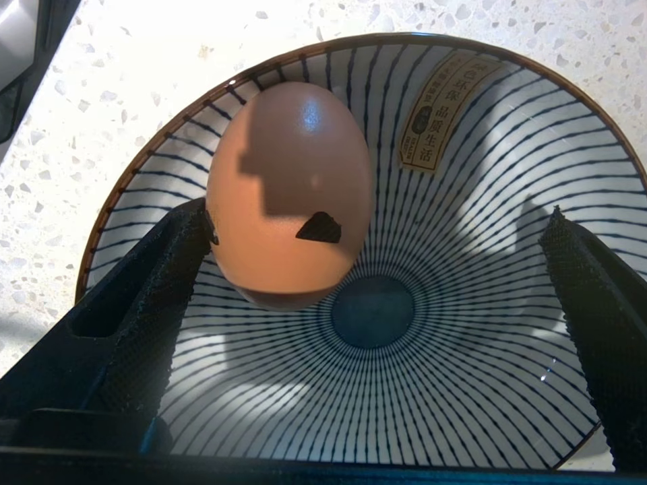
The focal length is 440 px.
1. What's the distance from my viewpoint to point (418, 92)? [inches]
5.1in
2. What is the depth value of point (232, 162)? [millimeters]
98mm
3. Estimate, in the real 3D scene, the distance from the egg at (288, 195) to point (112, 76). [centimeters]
8.0cm
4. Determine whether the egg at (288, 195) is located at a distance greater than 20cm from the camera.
No
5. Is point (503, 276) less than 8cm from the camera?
No
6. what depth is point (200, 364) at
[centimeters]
15.8cm
